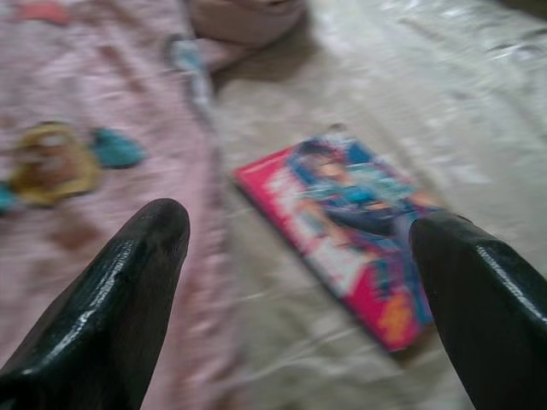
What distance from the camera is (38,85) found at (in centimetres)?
28.2

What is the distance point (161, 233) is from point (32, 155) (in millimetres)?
226

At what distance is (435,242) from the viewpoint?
0.09 metres

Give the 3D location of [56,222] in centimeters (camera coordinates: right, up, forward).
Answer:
(-14.6, -1.2, 22.9)

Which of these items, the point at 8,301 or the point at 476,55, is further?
the point at 476,55

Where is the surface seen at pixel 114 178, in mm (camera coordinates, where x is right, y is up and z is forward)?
(-119, 19, 254)

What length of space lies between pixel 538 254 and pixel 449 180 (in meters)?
0.11

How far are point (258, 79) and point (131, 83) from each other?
0.565 ft

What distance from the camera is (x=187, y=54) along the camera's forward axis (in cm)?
31.5

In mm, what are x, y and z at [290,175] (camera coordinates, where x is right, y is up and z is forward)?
(15, 27, 324)

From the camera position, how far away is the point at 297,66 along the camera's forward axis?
1.522 ft

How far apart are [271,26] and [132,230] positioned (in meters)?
0.42

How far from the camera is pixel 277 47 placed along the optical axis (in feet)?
1.57

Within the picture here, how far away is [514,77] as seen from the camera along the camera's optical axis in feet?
1.83

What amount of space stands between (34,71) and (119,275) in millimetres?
316

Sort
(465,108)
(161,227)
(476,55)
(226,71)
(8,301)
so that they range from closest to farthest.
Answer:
1. (161,227)
2. (8,301)
3. (226,71)
4. (465,108)
5. (476,55)

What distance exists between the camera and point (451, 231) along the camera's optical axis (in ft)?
0.27

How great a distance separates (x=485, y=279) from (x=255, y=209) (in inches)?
9.32

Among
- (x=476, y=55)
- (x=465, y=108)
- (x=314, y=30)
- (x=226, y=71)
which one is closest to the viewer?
(x=226, y=71)

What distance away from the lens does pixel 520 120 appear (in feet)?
1.56

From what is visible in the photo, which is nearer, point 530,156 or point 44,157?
point 44,157

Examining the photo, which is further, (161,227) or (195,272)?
(195,272)

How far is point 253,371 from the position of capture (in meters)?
0.22
